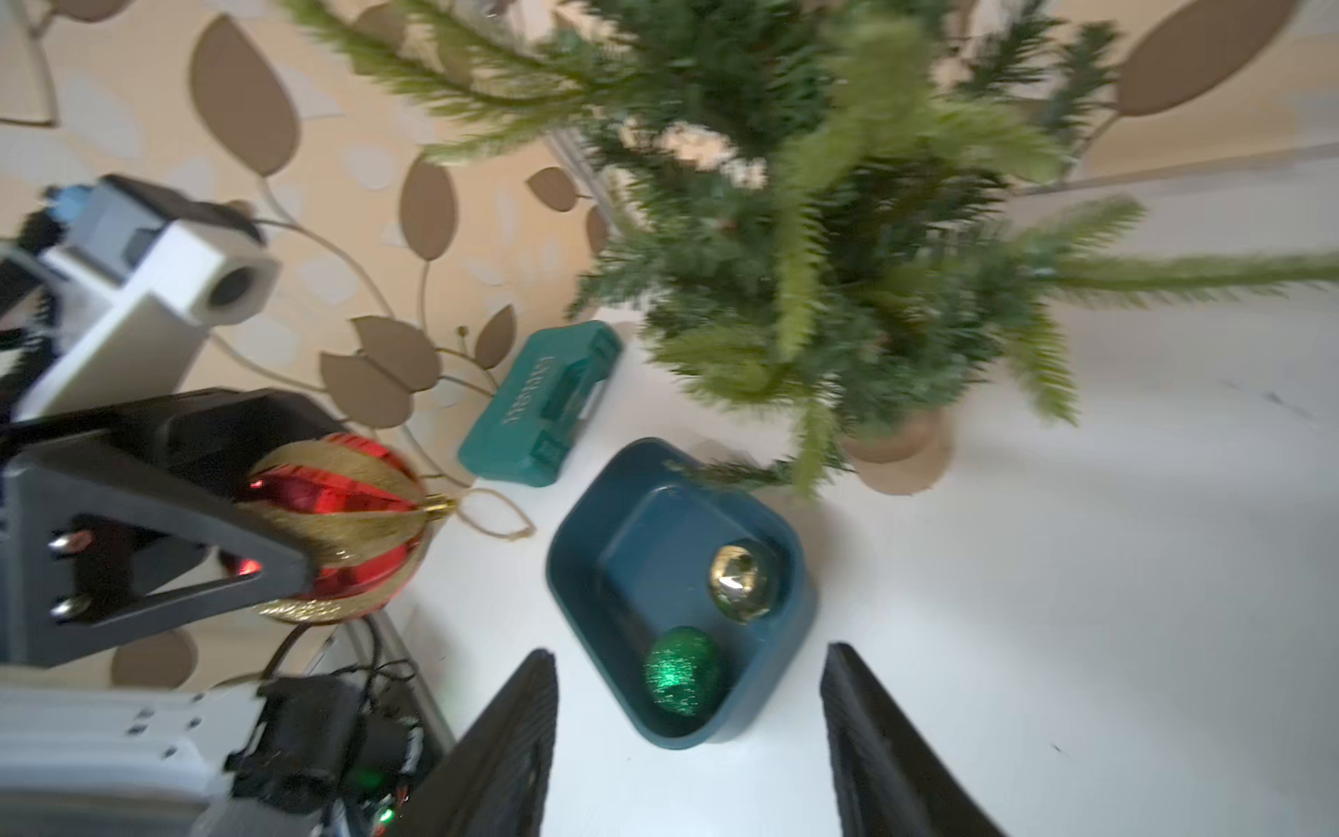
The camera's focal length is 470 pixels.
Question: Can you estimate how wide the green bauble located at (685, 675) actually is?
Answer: Probably around 2 in.

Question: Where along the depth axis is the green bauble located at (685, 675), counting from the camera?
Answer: The depth is 13 in.

